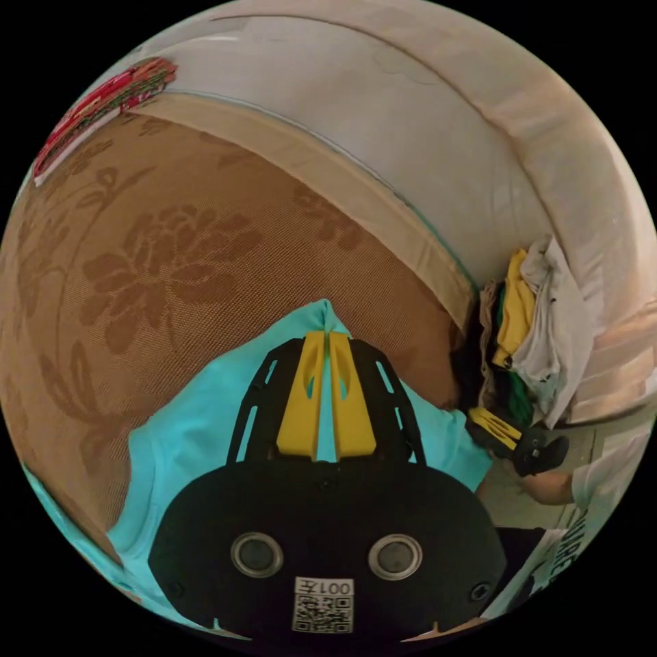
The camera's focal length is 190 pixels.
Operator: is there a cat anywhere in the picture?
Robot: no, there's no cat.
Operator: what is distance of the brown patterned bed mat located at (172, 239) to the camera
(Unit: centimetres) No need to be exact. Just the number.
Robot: 16
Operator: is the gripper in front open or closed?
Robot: the gripper's yellow jaws are closed.
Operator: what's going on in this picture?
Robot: a black gripper with yellow jaws is pinching a turquoise piece of clothing on a brown floral surface, with a pile of clothes and another gripper off to the right.
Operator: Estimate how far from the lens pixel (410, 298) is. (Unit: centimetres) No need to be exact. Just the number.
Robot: 30
